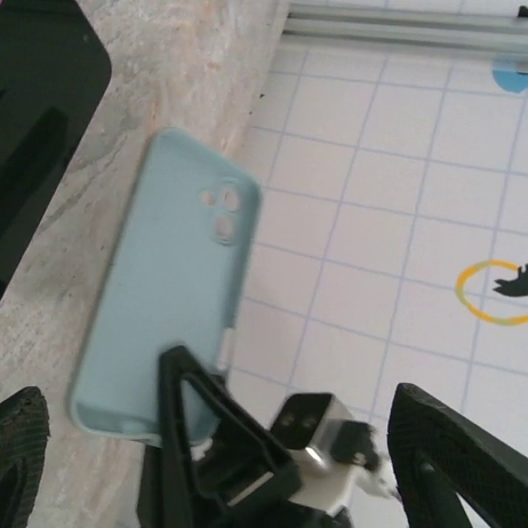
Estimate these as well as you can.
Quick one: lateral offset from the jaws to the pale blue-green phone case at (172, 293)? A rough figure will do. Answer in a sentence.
Lining my fingers up with the pale blue-green phone case takes a sideways move of 0.02 metres left.

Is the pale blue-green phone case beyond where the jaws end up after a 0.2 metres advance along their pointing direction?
nope

